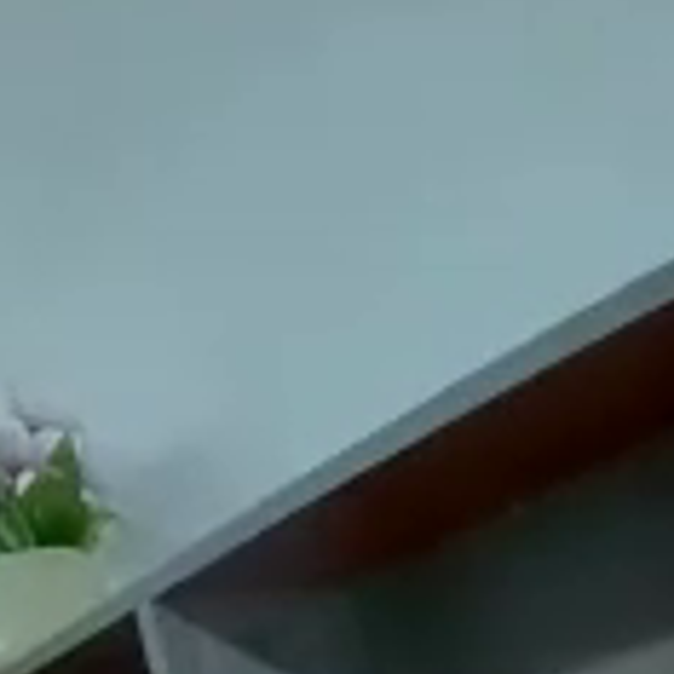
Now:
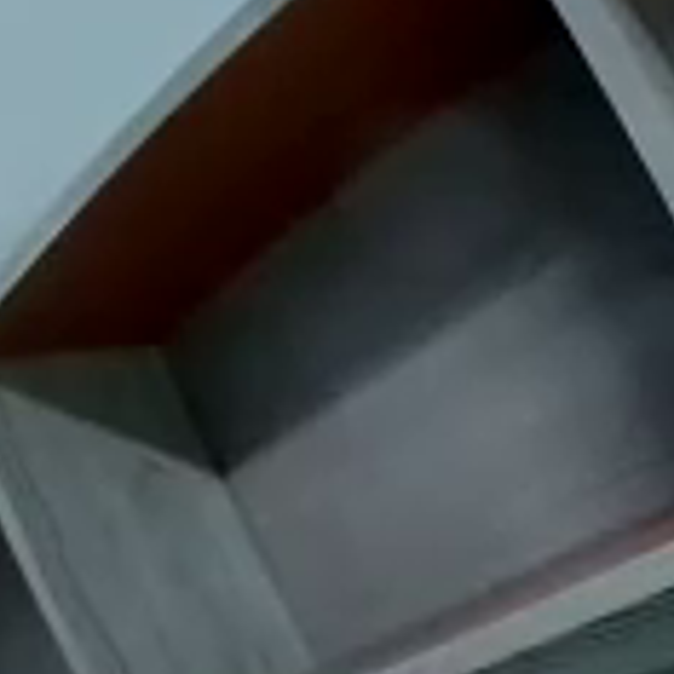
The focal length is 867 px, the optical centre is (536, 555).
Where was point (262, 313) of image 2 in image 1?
[466, 584]
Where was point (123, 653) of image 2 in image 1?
out of view
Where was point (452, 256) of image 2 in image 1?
out of view
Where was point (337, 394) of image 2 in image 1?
out of view
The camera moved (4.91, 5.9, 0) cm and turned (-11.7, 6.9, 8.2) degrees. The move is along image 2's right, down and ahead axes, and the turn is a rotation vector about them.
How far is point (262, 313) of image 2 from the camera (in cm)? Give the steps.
Same point in image 1: (466, 584)
Lens distortion: too large to triangulate
Depth by eye: about 42.8 cm
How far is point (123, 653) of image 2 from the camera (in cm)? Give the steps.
Same point in image 1: out of view, so can't triangulate
Depth by eye: about 36.6 cm
